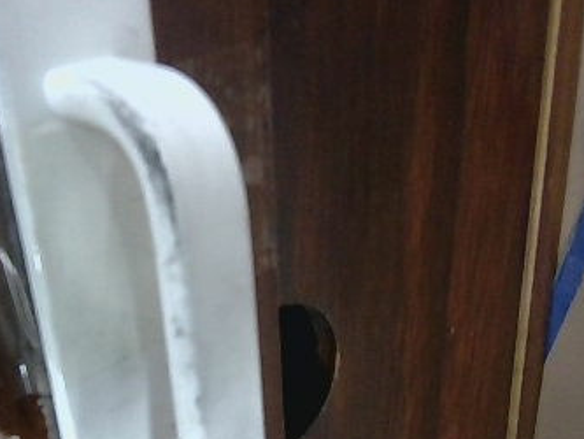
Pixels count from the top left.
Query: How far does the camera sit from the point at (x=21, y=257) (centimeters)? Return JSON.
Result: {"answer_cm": 13.3}
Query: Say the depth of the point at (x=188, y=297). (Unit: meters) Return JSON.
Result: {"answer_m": 0.115}
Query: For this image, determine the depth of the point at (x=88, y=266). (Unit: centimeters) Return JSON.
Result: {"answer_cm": 13.5}
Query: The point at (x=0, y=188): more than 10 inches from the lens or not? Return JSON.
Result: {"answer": false}
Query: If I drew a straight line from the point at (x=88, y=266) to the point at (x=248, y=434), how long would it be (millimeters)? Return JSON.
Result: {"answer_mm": 39}
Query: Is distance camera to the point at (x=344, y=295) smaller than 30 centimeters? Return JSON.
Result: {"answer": true}
